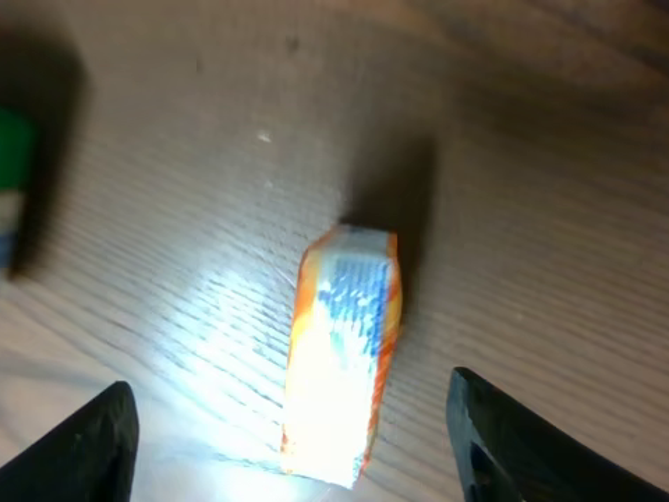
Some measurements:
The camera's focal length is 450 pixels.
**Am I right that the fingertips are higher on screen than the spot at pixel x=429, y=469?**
Yes.

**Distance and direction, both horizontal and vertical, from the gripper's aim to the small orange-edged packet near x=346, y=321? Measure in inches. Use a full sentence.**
Aiming the tool tip at the small orange-edged packet near x=346, y=321 without moving forward requires 0.7in to the right and 0.0in up.

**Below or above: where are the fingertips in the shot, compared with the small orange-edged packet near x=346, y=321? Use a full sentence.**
In the shot, the fingertips are below the small orange-edged packet near x=346, y=321.

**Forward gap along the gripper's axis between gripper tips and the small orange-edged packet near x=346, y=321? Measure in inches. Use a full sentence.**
Along the tool axis, the small orange-edged packet near x=346, y=321 sits beyond the tool tip by 1.4in.

